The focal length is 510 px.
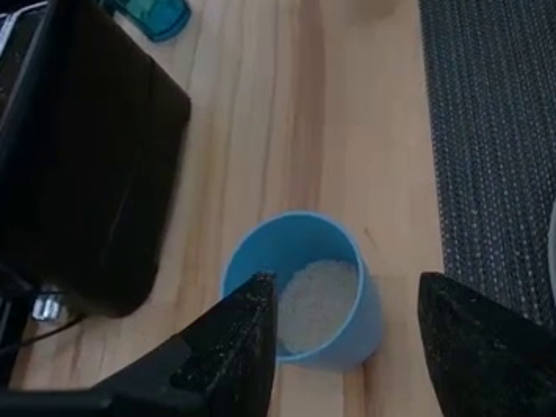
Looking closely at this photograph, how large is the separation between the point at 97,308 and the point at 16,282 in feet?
0.199

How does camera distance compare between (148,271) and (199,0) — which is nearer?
(148,271)

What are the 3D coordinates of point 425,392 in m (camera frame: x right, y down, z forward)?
(0.089, 0.111, 0.299)

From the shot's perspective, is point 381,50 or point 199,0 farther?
point 199,0

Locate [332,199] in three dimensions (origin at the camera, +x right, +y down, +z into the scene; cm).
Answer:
(4.3, -0.7, 38.9)

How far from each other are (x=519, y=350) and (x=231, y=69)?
0.474m

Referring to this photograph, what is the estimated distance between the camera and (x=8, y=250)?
0.328 metres

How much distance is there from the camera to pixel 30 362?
435 millimetres

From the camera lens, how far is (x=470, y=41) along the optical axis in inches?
15.93

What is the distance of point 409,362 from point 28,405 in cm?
30.4

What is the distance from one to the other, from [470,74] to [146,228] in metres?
0.288

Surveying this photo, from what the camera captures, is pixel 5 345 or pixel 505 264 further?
pixel 5 345

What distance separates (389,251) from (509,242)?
7.9cm

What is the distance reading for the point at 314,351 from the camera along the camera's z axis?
0.233m

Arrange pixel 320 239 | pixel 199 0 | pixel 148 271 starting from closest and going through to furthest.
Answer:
pixel 320 239, pixel 148 271, pixel 199 0

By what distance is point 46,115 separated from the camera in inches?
13.59

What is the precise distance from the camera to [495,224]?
1.075 feet

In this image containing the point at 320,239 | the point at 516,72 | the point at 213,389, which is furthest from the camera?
the point at 516,72

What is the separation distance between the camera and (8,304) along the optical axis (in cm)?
45.3

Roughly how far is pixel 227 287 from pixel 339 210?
139 mm

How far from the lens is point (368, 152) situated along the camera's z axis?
39.6cm

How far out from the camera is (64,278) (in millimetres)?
365

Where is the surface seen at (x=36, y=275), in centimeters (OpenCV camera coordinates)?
(-16.4, 4.5, 35.5)
